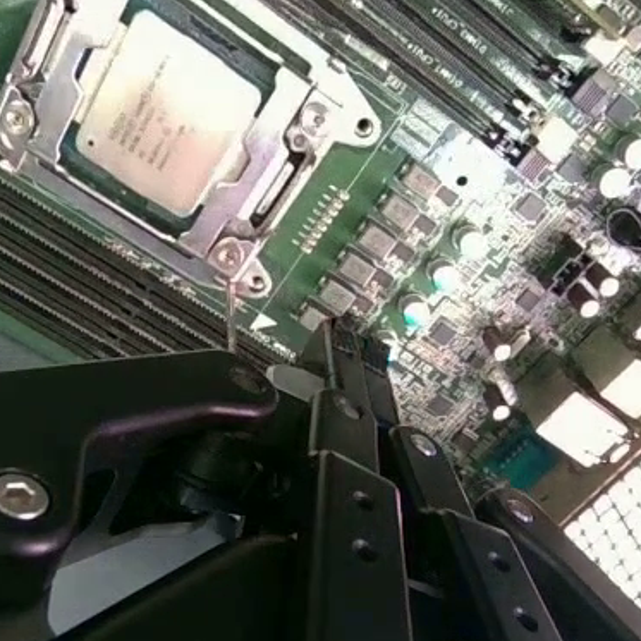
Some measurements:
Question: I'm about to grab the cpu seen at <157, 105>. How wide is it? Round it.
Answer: Roughly 4 cm.

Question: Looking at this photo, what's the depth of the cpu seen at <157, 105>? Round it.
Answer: Roughly 18 cm.

